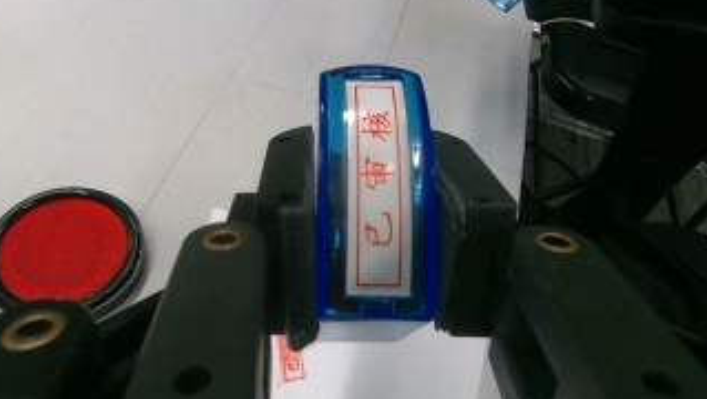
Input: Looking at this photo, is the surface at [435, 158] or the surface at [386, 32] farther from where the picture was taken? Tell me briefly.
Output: The surface at [386, 32] is further away.
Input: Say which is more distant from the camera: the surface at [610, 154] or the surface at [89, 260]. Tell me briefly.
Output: Farther: the surface at [610, 154]
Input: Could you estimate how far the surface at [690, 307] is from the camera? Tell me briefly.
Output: Close to 11.5 inches.
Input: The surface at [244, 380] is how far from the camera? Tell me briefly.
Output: 2.1 inches.
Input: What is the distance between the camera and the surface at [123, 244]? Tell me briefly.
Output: Estimated at 8.6 inches.
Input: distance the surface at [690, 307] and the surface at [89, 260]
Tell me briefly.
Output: Close to 13.0 inches.
